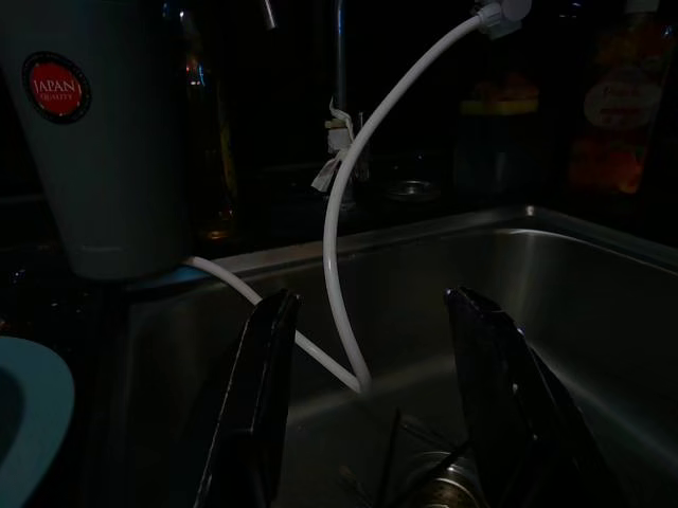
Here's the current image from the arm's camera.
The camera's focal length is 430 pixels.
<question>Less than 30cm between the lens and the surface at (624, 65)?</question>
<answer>no</answer>
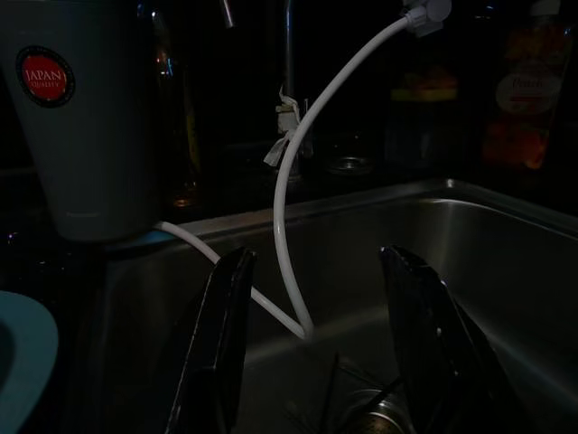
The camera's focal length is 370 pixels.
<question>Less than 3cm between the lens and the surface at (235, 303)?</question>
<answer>no</answer>
